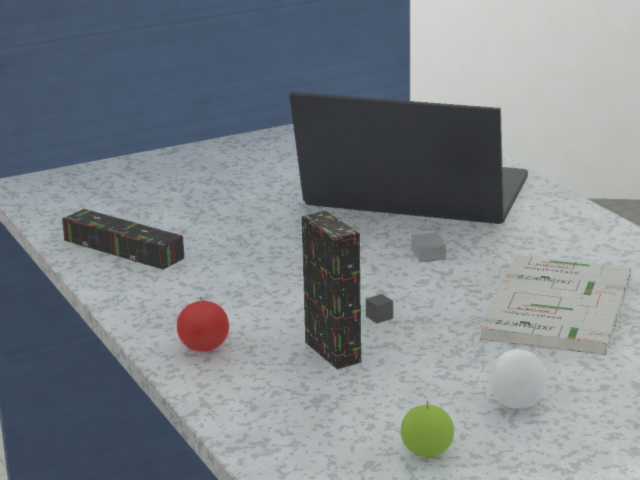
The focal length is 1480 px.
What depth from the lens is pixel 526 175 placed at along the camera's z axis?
96.19 inches

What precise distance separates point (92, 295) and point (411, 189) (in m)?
0.53

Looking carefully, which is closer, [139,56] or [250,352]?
[250,352]

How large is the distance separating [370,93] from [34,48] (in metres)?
0.66

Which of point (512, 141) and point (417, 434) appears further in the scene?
point (512, 141)

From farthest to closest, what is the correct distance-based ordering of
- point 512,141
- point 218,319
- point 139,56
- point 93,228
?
point 512,141 > point 139,56 > point 93,228 > point 218,319

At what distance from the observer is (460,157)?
2.22 meters

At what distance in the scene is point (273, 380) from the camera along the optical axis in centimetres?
183.9

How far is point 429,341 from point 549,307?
0.17 meters

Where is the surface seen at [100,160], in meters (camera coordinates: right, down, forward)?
(-0.384, -0.139, 2.583)

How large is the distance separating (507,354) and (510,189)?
676mm

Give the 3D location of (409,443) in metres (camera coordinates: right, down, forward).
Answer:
(0.100, 0.227, 1.647)

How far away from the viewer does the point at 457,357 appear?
1883 mm

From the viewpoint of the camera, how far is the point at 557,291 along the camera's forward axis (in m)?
2.01

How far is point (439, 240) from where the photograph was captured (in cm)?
216.3

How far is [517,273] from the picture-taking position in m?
2.07

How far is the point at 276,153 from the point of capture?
2595 millimetres
